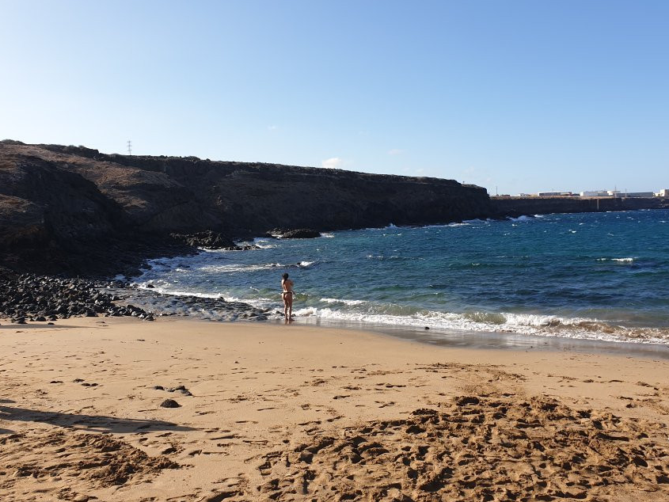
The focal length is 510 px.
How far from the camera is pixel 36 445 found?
4.98 m

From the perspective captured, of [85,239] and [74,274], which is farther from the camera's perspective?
[85,239]

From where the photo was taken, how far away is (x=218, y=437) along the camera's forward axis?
16.9 feet

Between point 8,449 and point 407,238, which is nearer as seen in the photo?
point 8,449

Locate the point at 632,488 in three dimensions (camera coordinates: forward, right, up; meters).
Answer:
(4.11, 2.45, -1.95)

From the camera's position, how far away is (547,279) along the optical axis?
71.7 feet

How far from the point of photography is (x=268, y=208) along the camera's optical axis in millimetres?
72807

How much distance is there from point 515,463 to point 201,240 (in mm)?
44631

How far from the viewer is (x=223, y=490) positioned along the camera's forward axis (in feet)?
13.4

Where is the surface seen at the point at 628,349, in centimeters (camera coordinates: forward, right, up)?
(1098, 642, -216)

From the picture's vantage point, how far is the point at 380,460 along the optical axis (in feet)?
15.1

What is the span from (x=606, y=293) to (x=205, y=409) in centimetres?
1621

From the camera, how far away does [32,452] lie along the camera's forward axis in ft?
15.8

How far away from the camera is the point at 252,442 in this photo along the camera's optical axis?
5.04m

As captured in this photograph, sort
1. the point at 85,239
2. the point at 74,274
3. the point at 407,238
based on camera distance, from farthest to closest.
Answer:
1. the point at 407,238
2. the point at 85,239
3. the point at 74,274

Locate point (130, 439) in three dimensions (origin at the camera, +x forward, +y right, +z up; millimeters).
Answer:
(5097, -2000, -1853)

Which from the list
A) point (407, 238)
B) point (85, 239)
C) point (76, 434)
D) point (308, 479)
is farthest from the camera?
point (407, 238)

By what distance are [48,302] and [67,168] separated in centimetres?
4321

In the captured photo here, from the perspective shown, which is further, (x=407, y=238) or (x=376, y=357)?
(x=407, y=238)

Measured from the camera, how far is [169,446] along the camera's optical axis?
4940 millimetres

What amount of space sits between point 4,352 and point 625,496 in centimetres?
992

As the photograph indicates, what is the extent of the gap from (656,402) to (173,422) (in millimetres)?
6088

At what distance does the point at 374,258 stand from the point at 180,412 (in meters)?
28.8
